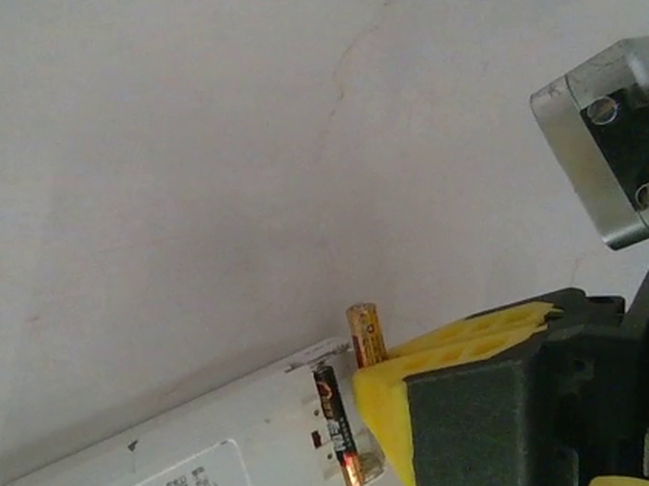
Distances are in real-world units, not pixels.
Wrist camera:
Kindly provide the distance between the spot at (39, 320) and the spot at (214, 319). about 5.5 centimeters
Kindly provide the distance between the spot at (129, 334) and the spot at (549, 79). about 26.0 centimeters
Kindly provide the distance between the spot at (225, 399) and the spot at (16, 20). about 12.7 centimeters
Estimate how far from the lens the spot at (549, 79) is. about 33.3 centimeters
